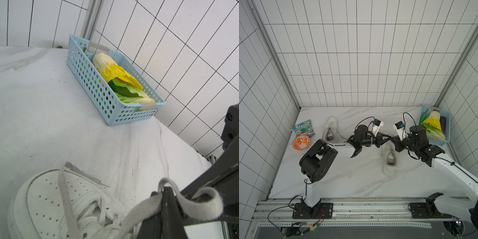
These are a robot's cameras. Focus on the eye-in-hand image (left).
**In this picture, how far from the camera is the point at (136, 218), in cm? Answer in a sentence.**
The point at (136, 218) is at a depth of 7.4 cm.

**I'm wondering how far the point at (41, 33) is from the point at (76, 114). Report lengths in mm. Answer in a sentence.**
The distance separating the point at (76, 114) and the point at (41, 33) is roughly 285 mm.

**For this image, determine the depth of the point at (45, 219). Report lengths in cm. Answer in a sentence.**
The point at (45, 219) is at a depth of 15.6 cm.

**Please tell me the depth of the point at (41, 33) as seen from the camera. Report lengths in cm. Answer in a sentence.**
The camera is separated from the point at (41, 33) by 46.8 cm.

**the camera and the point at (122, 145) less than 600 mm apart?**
Yes

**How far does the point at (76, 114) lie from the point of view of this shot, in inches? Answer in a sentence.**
The point at (76, 114) sits 13.5 in from the camera.

